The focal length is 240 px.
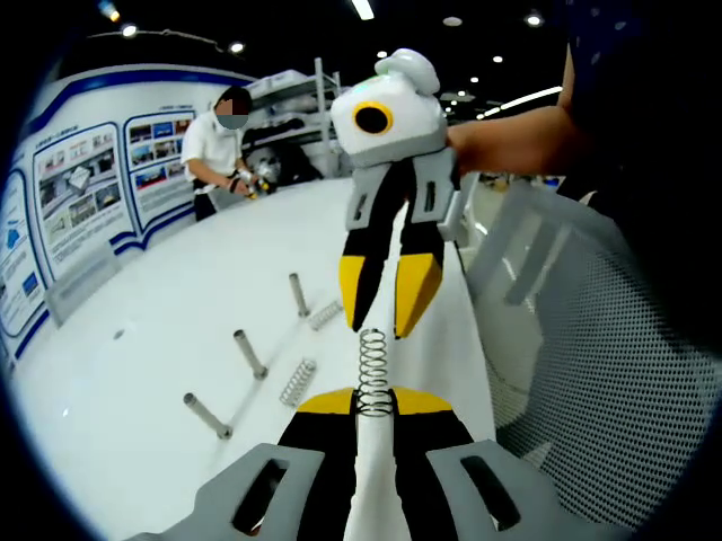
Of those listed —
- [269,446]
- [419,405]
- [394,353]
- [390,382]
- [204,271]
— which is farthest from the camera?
[204,271]

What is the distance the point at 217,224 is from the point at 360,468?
3.410 ft

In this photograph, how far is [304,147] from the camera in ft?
7.468

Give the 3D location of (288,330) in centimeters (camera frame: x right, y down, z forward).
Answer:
(-9.6, 6.5, 27.5)

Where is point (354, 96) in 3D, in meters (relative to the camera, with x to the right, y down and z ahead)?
(-0.008, -0.117, 0.123)

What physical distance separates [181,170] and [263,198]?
145.3 centimetres

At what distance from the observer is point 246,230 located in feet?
2.307

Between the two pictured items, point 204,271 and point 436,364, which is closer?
point 436,364

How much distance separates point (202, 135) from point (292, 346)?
1.491 m

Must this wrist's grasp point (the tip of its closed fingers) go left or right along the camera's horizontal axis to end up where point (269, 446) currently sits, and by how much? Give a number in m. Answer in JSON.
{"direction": "left", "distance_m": 0.035}

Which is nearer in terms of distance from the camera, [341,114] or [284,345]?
[341,114]

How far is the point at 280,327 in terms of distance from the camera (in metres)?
0.281

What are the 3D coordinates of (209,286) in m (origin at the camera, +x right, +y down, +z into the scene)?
(-0.304, 0.019, 0.389)

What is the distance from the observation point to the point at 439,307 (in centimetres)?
29.0

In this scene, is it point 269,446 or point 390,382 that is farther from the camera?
point 390,382

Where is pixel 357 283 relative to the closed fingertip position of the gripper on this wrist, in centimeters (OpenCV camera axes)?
(-1.0, -5.5, 3.4)

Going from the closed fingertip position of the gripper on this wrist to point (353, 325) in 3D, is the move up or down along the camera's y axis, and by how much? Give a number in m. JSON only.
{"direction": "up", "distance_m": 0.029}

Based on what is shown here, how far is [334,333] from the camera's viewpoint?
26.7cm

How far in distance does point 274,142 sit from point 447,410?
2.667 meters

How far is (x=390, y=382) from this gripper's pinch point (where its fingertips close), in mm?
97

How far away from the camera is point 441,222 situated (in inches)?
5.32

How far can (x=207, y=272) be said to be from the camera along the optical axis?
44.9cm

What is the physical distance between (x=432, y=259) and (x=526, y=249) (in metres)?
0.185

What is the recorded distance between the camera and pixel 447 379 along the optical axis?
0.647 ft

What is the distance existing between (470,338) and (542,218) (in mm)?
162

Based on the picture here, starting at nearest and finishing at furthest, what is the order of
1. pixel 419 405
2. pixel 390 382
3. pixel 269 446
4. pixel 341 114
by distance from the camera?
pixel 269 446, pixel 419 405, pixel 341 114, pixel 390 382

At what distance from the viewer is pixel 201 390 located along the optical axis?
19.1cm
